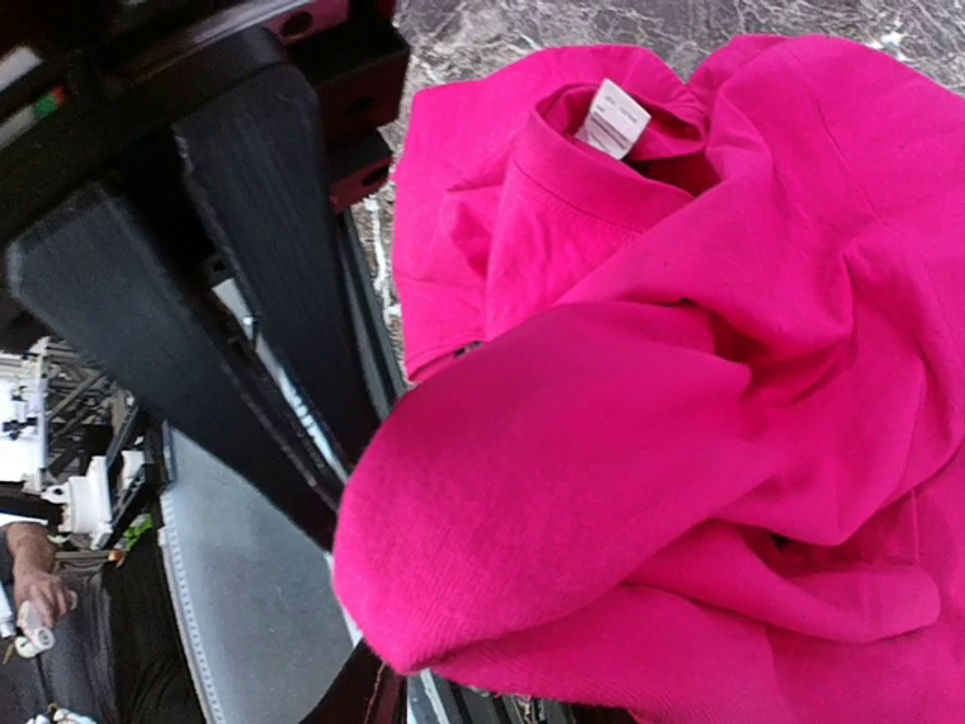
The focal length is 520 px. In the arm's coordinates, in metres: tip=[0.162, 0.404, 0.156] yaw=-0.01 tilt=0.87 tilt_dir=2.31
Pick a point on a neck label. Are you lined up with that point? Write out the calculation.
Neck label: at (611, 118)
Spot straight below the gripper: (669, 527)
Offset right in the image ≈ -0.001 m
Offset up in the image ≈ 0.166 m
Image right, in the arm's axes = (cos(yaw), sin(yaw)) = (cos(-0.01), sin(-0.01)) = (1.000, -0.010)
Image up, in the arm's axes = (-sin(yaw), cos(yaw)) = (0.010, 1.000)
Move = offset right * image right + offset up * image up = -0.001 * (1.000, -0.010) + 0.166 * (0.010, 1.000) = (0.001, 0.166) m
Goal = tip + move = (0.162, 0.404) + (0.001, 0.166) = (0.163, 0.570) m
Distance to move = sqrt(0.001^2 + 0.166^2) = 0.166 m
Lined up (within 0.02 m)? 0.166 >= 0.02, so no
